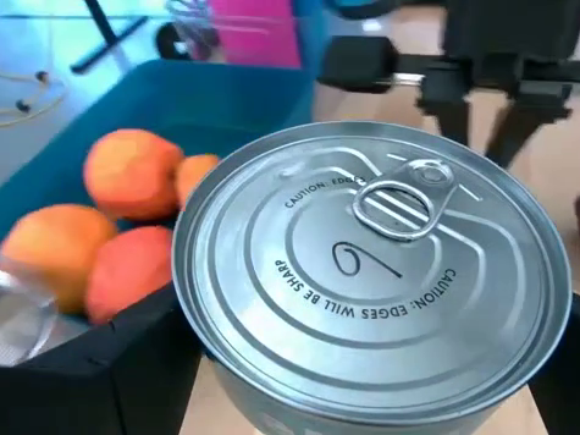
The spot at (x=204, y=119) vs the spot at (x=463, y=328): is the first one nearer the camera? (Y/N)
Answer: N
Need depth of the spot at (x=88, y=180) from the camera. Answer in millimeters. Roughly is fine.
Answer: 298 millimetres
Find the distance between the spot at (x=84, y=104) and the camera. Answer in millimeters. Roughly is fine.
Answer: 504 millimetres
